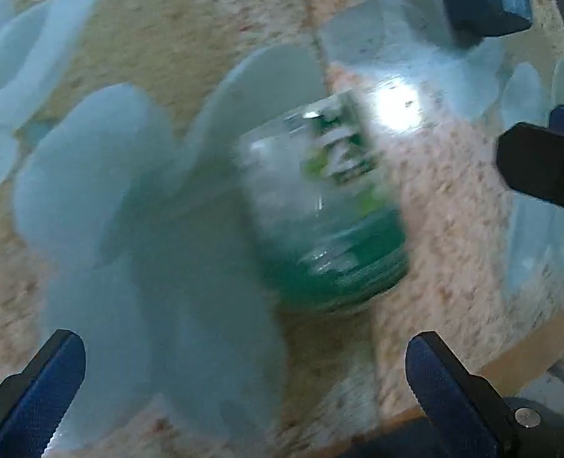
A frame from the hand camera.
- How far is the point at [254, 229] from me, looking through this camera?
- From where the picture was taken, the point at [254, 229] is about 18.9 cm away.
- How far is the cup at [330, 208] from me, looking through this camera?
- From where the picture was taken, the cup at [330, 208] is about 13.6 cm away.
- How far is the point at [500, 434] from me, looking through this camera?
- From where the picture was taken, the point at [500, 434] is about 6.2 cm away.
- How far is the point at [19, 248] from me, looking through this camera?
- From where the picture was taken, the point at [19, 248] is about 15.1 cm away.
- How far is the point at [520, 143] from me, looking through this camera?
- From where the picture was taken, the point at [520, 143] is about 8.7 cm away.
